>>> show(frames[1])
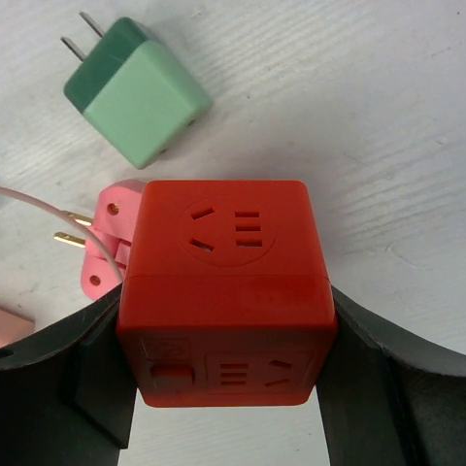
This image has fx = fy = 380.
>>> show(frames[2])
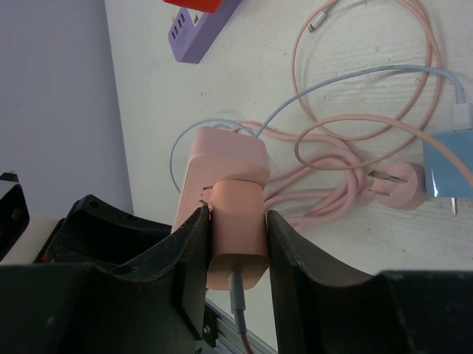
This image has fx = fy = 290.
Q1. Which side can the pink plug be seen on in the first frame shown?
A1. left

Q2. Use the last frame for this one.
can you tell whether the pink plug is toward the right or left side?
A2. right

